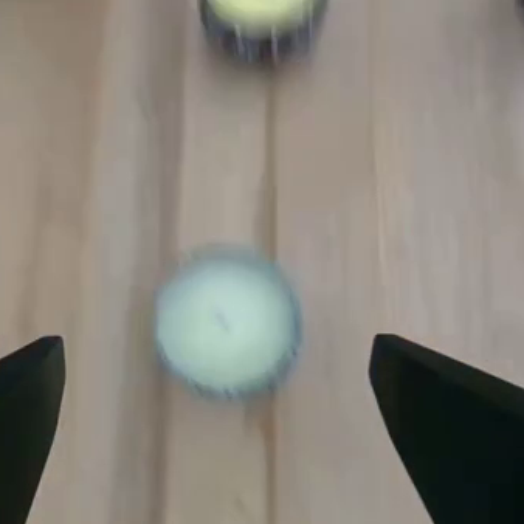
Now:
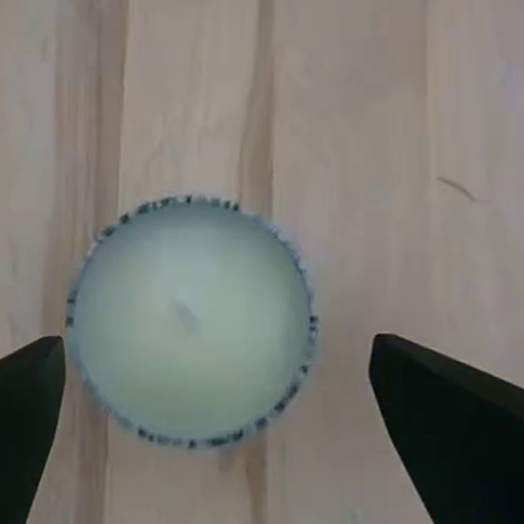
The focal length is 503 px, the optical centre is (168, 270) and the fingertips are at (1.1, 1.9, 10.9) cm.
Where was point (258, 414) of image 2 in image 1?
[265, 376]
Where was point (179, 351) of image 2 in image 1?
[219, 339]
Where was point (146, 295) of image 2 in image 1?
[199, 306]
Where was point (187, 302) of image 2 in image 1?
[223, 311]
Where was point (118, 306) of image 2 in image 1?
[182, 312]
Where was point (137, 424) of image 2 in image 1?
[193, 380]
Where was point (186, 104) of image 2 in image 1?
[221, 194]
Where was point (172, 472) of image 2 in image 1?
[214, 426]
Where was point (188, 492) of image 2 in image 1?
[224, 440]
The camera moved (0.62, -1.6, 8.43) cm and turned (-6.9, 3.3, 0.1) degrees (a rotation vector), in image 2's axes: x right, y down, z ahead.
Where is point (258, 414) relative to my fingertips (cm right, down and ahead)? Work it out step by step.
Same point in image 1: (265, 376)
Lens distortion: small
Without the rotation = (265, 376) rotated by (6.9, -3.3, -0.1) degrees = (234, 313)
Parallax in y = 313 - 414 = -101 px
Pixels from centre = 313 - 270 = 43 px
Depth = (focal length * move down - pixels from centre * move ahead) / parallax = (503 * (-1.6) - 43 * 8.43) / (-101) = (-804.8 - 362.49) / (-101) = -1167.29 / (-101) = 11.6 cm
Right of the camera = (x - centre x) * depth / focal length = (258 - 168) * 11.6 / 503 = 2.1 cm
Down from the camera = (y - centre y) * depth / focal length = (414 - 270) * 11.6 / 503 = 3.3 cm
Offset = (right, down, depth) - fingertips = (2.1, 3.3, 11.6) - (1.1, 1.9, 10.9) = (1.0, 1.4, 0.7) cm
Would the fingertips close on that exact spot? maybe
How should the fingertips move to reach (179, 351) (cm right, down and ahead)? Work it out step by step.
Same point in image 1: (219, 339)
Lens distortion: small
Without the rotation = (219, 339) rotated by (6.9, -3.3, -0.1) degrees = (190, 278)
Parallax in y = 278 - 351 = -73 px
Pixels from centre = 278 - 270 = 8 px
Depth = (focal length * move down - pixels from centre * move ahead) / parallax = (503 * (-1.6) - 8 * 8.43) / (-73) = (-804.8 - 67.44) / (-73) = -872.24 / (-73) = 11.9 cm
Right of the camera = (x - centre x) * depth / focal length = (179 - 168) * 11.9 / 503 = 0.3 cm
Down from the camera = (y - centre y) * depth / focal length = (351 - 270) * 11.9 / 503 = 1.9 cm
Offset = (right, down, depth) - fingertips = (0.3, 1.9, 11.9) - (1.1, 1.9, 10.9) = (-0.8, 0.0, 1.0) cm
Would the fingertips close on that exact spot? maybe
